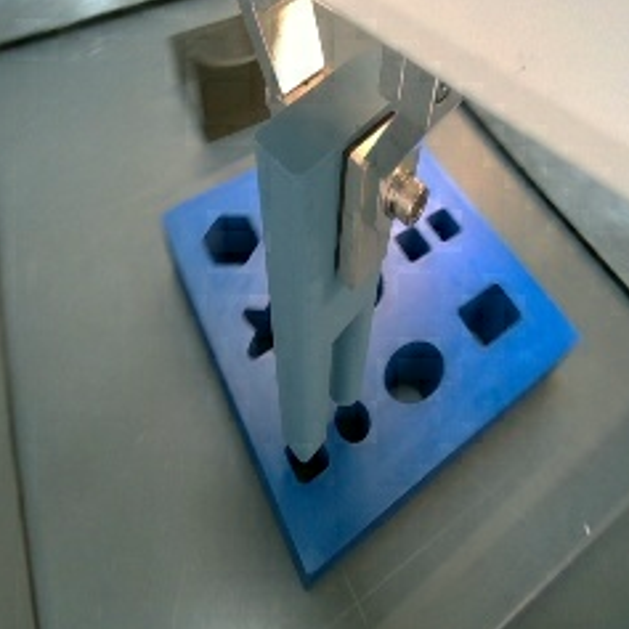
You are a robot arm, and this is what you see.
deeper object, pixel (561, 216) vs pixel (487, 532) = pixel (561, 216)
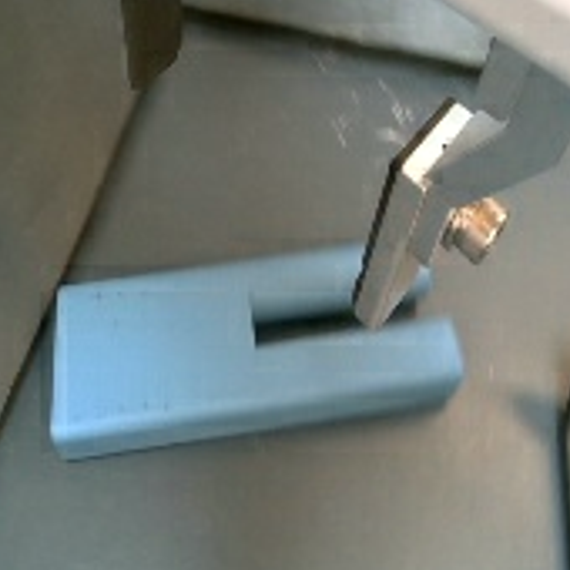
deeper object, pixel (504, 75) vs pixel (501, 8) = pixel (504, 75)
